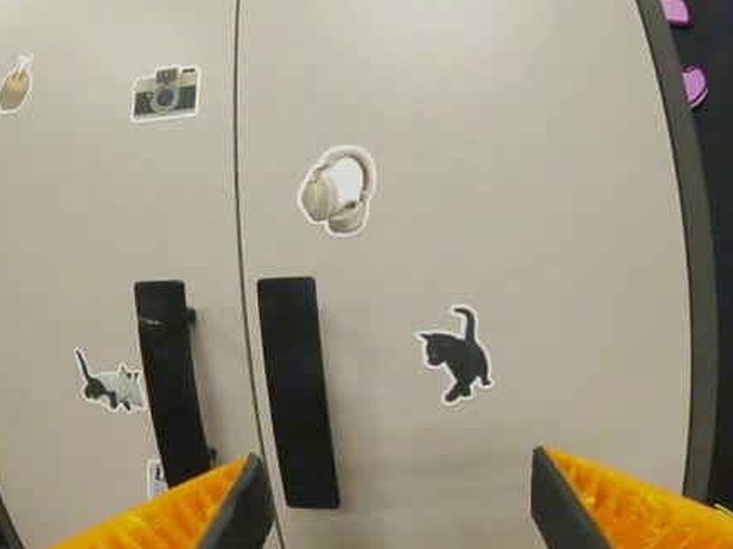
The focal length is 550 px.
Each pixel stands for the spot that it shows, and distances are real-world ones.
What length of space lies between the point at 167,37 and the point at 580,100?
26.9cm

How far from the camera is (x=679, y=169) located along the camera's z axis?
10.35 inches

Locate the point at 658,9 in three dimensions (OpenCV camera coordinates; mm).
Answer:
(181, -181, 257)

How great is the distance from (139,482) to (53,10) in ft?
1.333

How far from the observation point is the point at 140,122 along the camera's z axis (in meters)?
0.314

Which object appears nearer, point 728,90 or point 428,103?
point 428,103

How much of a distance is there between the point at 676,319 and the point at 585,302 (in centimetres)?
5.8

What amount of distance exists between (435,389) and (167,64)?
284mm

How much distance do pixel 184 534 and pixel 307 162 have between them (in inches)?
9.29

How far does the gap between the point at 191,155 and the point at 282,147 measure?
0.059m

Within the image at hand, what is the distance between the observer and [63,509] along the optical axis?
339 millimetres

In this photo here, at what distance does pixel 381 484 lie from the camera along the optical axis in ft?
0.993

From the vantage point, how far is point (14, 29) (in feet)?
1.079

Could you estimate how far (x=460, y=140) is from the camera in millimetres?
285

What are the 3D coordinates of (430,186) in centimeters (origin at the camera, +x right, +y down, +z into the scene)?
(3.5, -5.5, 28.9)

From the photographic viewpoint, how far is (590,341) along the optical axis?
27.9 centimetres

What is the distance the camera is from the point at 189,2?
0.307m

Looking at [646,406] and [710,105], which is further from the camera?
[710,105]

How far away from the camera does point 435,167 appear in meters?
0.288

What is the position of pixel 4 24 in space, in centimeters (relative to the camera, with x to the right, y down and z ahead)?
(-31.3, -22.5, 33.0)

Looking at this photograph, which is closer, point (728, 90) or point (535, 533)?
point (535, 533)
